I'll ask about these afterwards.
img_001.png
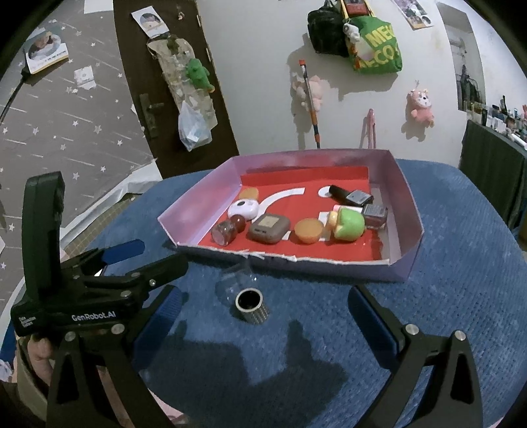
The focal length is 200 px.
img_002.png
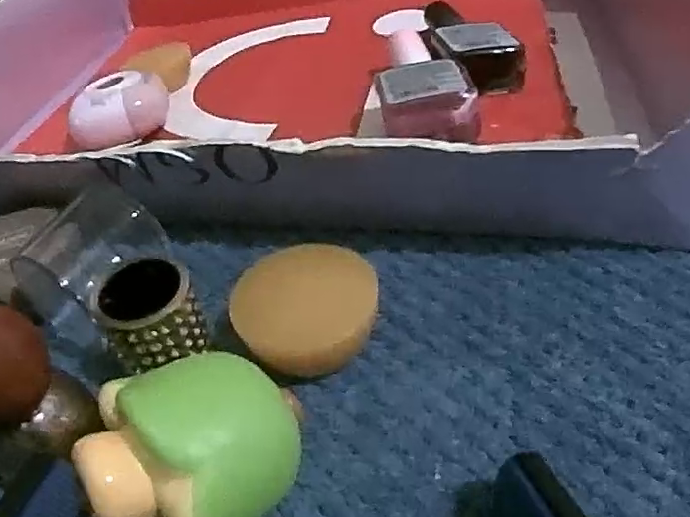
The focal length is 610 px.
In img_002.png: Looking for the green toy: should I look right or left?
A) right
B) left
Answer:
B
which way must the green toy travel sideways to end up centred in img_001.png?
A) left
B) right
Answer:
A
